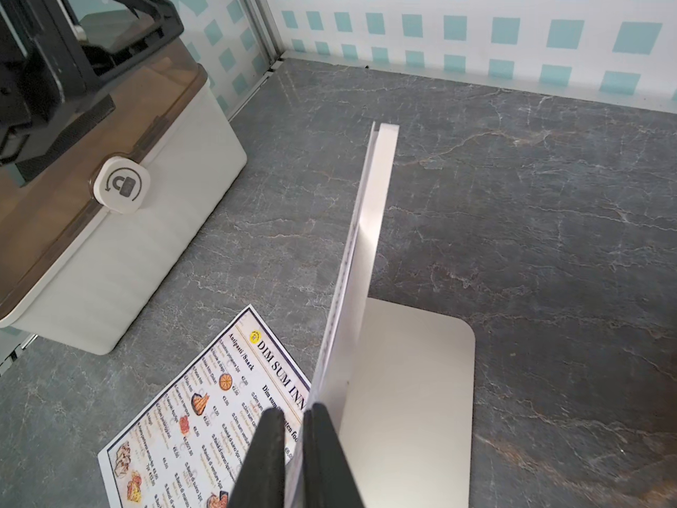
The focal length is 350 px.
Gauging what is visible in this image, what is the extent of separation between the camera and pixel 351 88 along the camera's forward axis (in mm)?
522

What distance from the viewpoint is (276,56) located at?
66.8 cm

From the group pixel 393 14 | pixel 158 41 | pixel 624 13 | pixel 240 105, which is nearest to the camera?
pixel 158 41

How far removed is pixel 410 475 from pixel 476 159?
294 mm

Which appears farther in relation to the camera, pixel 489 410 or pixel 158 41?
pixel 489 410

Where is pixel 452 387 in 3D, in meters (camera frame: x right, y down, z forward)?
(0.087, 0.098, 0.300)

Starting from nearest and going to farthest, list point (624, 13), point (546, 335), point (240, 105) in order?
point (546, 335), point (624, 13), point (240, 105)

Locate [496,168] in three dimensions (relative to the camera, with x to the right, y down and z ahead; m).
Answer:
(0.163, -0.085, 0.392)

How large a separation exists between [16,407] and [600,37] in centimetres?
77.5

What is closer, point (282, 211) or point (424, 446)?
point (424, 446)

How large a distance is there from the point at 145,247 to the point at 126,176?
88 millimetres

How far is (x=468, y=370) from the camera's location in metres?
0.304

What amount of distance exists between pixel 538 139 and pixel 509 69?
0.130 m

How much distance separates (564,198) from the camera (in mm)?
358

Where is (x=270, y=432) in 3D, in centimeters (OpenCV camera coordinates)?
(-1.6, 3.8, 8.2)

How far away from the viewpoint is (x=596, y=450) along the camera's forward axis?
0.266 m

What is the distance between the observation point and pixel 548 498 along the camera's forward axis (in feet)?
0.850

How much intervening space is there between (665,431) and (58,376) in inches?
22.62

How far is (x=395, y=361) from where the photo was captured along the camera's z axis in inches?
12.57

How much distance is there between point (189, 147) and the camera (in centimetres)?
39.7

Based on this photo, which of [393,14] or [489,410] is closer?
[489,410]

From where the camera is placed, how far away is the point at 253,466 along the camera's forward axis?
0.240ft

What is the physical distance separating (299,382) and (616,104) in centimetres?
42.9
